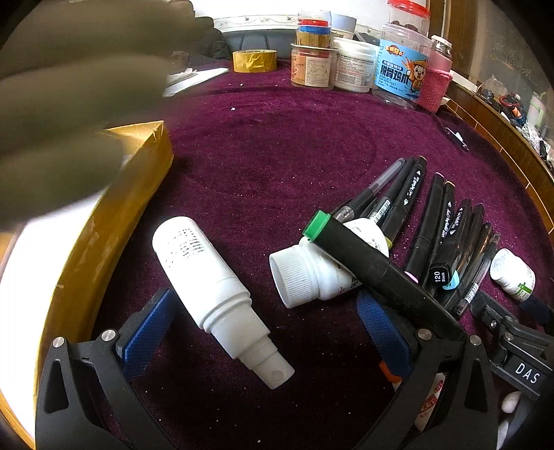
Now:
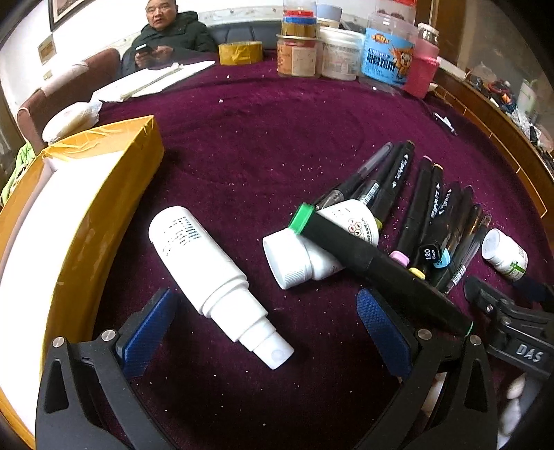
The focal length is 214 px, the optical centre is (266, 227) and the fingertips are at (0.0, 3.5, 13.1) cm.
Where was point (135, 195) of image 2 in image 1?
[141, 200]
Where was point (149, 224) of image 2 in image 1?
[153, 232]
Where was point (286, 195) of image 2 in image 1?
[295, 209]
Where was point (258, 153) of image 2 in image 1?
[269, 164]
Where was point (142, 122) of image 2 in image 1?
[151, 127]
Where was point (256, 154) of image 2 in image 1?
[266, 165]
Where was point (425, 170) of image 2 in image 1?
[436, 187]
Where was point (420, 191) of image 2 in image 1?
[431, 209]
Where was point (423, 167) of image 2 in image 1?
[435, 184]
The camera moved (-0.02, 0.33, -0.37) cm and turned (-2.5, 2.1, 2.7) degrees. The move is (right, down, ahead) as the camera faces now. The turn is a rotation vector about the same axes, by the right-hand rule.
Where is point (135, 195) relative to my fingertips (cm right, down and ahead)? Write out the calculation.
In image 1: (141, 200)
Lens distortion: too large to triangulate
Estimated depth ≈ 13.9 cm
Right of the camera ≈ -9.9 cm
Down from the camera ≈ -2.5 cm
Offset = (right, down, depth) − fingertips = (-9.9, -2.5, 13.9) − (0.0, 3.5, 13.1) = (-9.9, -6.0, 0.8) cm
Is that point where the fingertips would close? no
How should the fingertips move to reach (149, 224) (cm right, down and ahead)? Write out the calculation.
In image 1: (153, 232)
Lens distortion: too large to triangulate
Estimated depth ≈ 13.9 cm
Right of the camera ≈ -8.5 cm
Down from the camera ≈ -0.3 cm
Offset = (right, down, depth) − fingertips = (-8.5, -0.3, 13.9) − (0.0, 3.5, 13.1) = (-8.5, -3.8, 0.8) cm
Is that point where the fingertips would close? no
